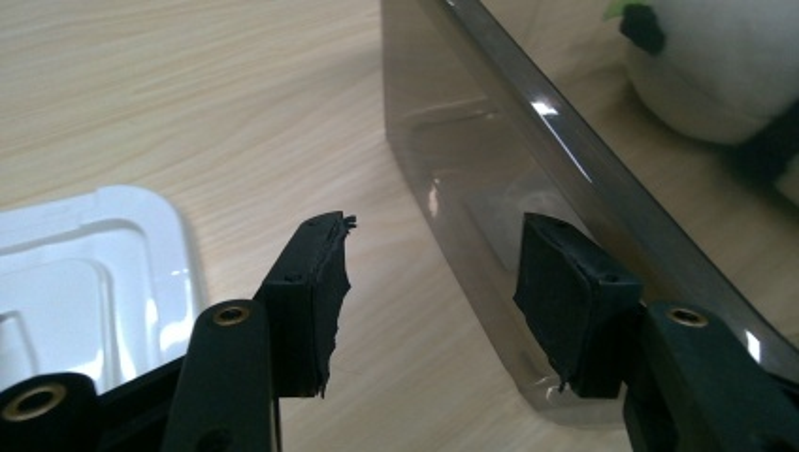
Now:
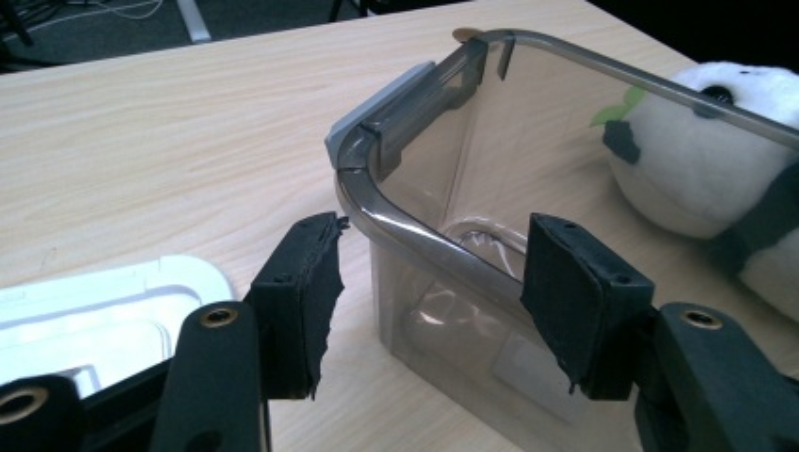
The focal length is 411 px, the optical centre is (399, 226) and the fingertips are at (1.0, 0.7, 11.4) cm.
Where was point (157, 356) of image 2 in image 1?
[95, 301]
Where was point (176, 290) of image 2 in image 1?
[116, 226]
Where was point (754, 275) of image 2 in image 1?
[794, 181]
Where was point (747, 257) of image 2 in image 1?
[791, 155]
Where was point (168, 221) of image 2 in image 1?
[110, 150]
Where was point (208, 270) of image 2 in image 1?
[155, 201]
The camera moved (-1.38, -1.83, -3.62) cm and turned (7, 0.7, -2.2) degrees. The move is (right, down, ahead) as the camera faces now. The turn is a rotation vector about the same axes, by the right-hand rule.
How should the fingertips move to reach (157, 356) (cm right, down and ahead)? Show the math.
Match in image 1: (95, 301)
Lens distortion: small
Corrected for the turn = (95, 301) rotated by (-7, -0.7, 2.2) degrees = (74, 343)
Parallax in x = 74 - 157 = -83 px
Pixels from centre = 74 - 399 = -325 px
Depth = (focal length * move right - pixels from centre * move ahead) / parallax = (411 * (-1.38) - (-325) * (-3.62)) / (-83) = (-567.18 - 1176.5) / (-83) = -1743.68 / (-83) = 21.0 cm
Right of the camera: about -12.5 cm
Down from the camera: about 6.8 cm
From the fingertips = (right, down, depth) - fingertips = (-12.5, 6.8, 21.0) - (1.0, 0.7, 11.4) = (-13.5, 6.1, 9.6) cm
Would closing now pinch that exact spot? no
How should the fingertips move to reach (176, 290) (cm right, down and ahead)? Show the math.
Match in image 1: (116, 226)
Lens distortion: small
Corrected for the turn = (116, 226) rotated by (-7, -0.7, 2.2) degrees = (106, 265)
Parallax in x = 106 - 176 = -70 px
Pixels from centre = 106 - 399 = -293 px
Depth = (focal length * move right - pixels from centre * move ahead) / parallax = (411 * (-1.38) - (-293) * (-3.62)) / (-70) = (-567.18 - 1060.66) / (-70) = -1627.84 / (-70) = 23.3 cm
Right of the camera: about -12.8 cm
Down from the camera: about 3.7 cm
From the fingertips = (right, down, depth) - fingertips = (-12.8, 3.7, 23.3) - (1.0, 0.7, 11.4) = (-13.8, 3.0, 11.9) cm
Would closing now pinch that exact spot? no
